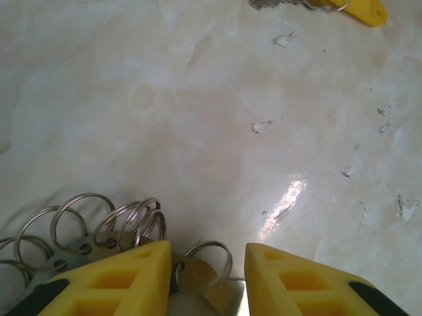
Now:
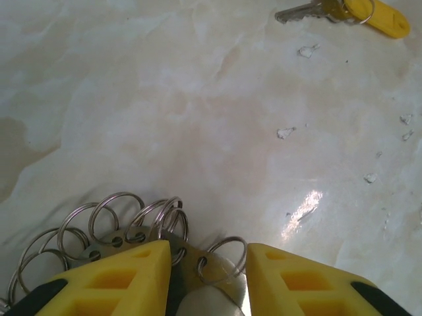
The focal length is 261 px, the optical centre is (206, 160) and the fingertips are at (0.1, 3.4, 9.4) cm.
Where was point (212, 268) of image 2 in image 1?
[191, 273]
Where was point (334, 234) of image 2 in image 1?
[312, 231]
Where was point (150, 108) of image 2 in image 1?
[113, 103]
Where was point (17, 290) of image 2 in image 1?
out of view
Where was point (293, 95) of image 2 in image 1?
[269, 86]
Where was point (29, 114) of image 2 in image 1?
out of view
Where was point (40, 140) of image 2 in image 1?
out of view
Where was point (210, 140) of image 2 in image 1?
[180, 136]
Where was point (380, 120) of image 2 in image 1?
[358, 111]
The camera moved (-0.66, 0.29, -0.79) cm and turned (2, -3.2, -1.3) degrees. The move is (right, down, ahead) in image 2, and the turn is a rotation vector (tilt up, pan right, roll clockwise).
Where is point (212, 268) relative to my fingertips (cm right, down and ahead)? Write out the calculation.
Same point in image 1: (191, 273)
Lens distortion: small
Corrected for the turn = (191, 273) rotated by (-2, 3.2, 1.3) degrees = (203, 284)
Parallax in y = 284 - 268 = 16 px
Pixels from centre = 284 - 160 = 124 px
Depth = (focal length * move down - pixels from centre * move ahead) / parallax = (261 * 0.29 - 124 * (-0.79)) / 16 = (75.69 - (-97.96)) / 16 = 173.65 / 16 = 10.9 cm
Right of the camera = (x - centre x) * depth / focal length = (212 - 206) * 10.9 / 261 = 0.3 cm
Down from the camera = (y - centre y) * depth / focal length = (268 - 160) * 10.9 / 261 = 4.5 cm
Offset = (right, down, depth) - fingertips = (0.3, 4.5, 10.9) - (0.1, 3.4, 9.4) = (0.2, 1.1, 1.5) cm
Between the fingers? maybe
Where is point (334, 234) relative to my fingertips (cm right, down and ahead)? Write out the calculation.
Same point in image 1: (312, 231)
Lens distortion: small
Corrected for the turn = (312, 231) rotated by (-2, 3.2, 1.3) degrees = (329, 245)
Parallax in y = 245 - 234 = 11 px
Pixels from centre = 245 - 160 = 85 px
Depth = (focal length * move down - pixels from centre * move ahead) / parallax = (261 * 0.29 - 85 * (-0.79)) / 11 = (75.69 - (-67.15)) / 11 = 142.84 / 11 = 13.0 cm
Right of the camera ~ 6.5 cm
Down from the camera ~ 3.8 cm
Offset = (right, down, depth) - fingertips = (6.5, 3.8, 13.0) - (0.1, 3.4, 9.4) = (6.4, 0.4, 3.6) cm
Between the fingers? no
